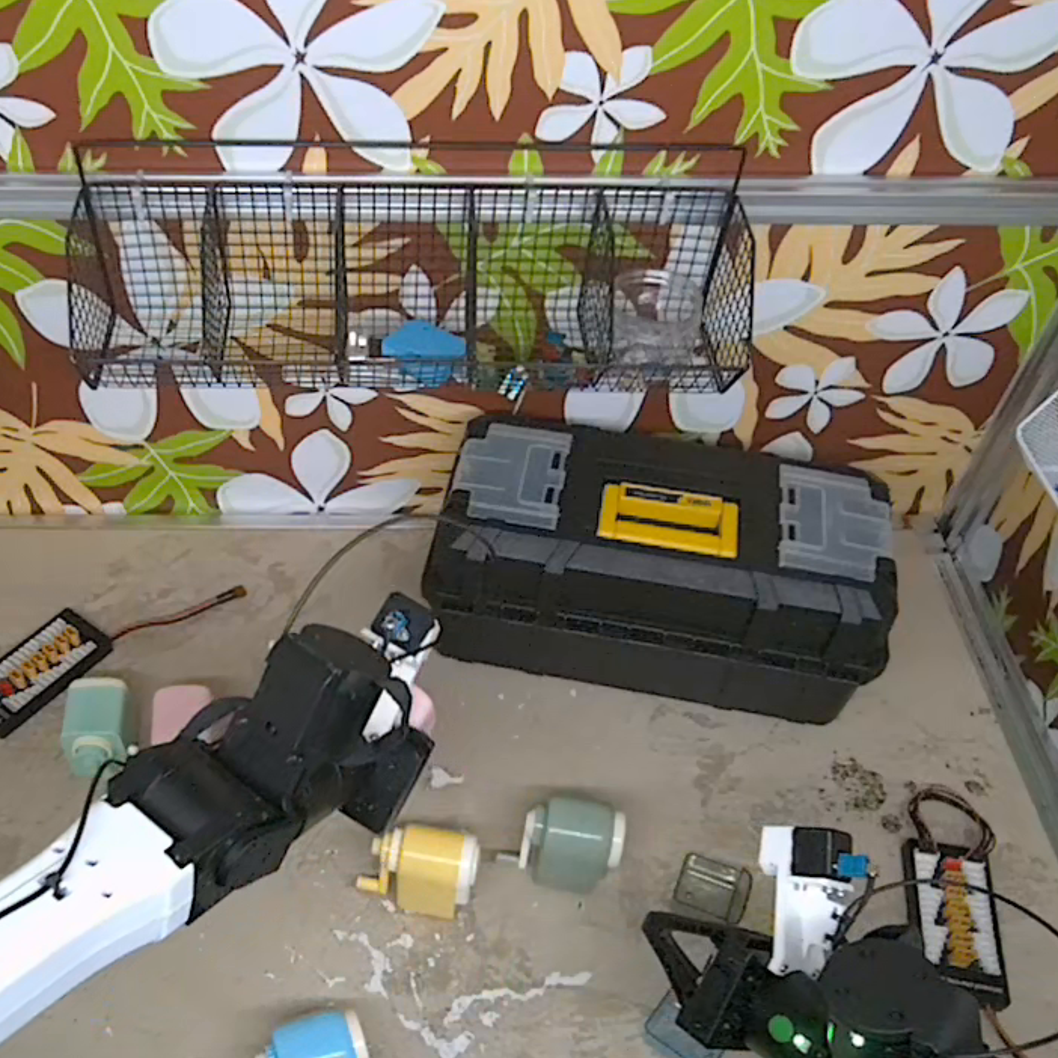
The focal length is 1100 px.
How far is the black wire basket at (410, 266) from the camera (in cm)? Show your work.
Real span ≈ 20.8 cm
Opposite edges: (409, 387), (411, 146)
Span in pixels = √((411 − 409)² + (387 − 146)²) = 241 px
Depth = focal length × real span / span in pixels = 1100 × 20.8 / 241 = 94.9 cm
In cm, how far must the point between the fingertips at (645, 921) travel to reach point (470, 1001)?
20.1
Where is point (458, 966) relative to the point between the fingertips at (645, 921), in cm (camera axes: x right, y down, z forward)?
-11.6, 7.8, 15.5
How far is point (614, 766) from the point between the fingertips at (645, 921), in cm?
28.8
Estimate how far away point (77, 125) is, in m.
0.919
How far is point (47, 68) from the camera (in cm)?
87.8
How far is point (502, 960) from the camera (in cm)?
91.8
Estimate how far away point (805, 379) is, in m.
1.123
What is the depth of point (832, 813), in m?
1.009
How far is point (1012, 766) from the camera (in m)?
1.042
